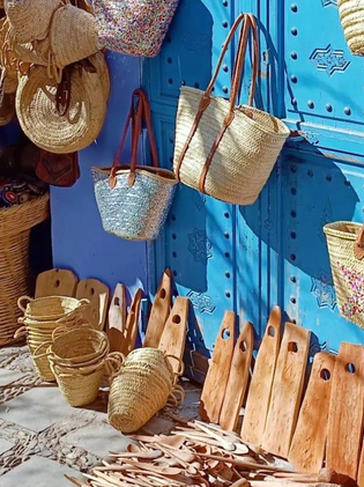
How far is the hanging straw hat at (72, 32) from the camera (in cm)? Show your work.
Opposite edges: (68, 4), (68, 65)
True size ≈ 30.1 cm
Size in the image = 65 - 4 = 61 px
Focal length ≈ 910 px
Distance = focal length * true size / size in the image = 910 * 30.1 / 61 = 449.0 cm
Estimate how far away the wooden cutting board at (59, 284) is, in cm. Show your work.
Opposite edges: (35, 282), (78, 281)
True size ≈ 24.9 cm
Size in the image = sqrt((78 - 35)^2 + (282 - 281)^2) = 43 px
Distance = focal length * true size / size in the image = 910 * 24.9 / 43 = 527.0 cm
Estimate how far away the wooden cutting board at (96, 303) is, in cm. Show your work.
Opposite edges: (98, 279), (98, 328)
True size ≈ 27.8 cm
Size in the image = 328 - 279 = 49 px
Distance = focal length * true size / size in the image = 910 * 27.8 / 49 = 516.3 cm
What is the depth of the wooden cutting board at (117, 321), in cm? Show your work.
Opposite edges: (120, 282), (114, 350)
True size ≈ 37.4 cm
Size in the image = sqrt((120 - 114)^2 + (350 - 282)^2) = 68 px
Distance = focal length * true size / size in the image = 910 * 37.4 / 68 = 500.5 cm
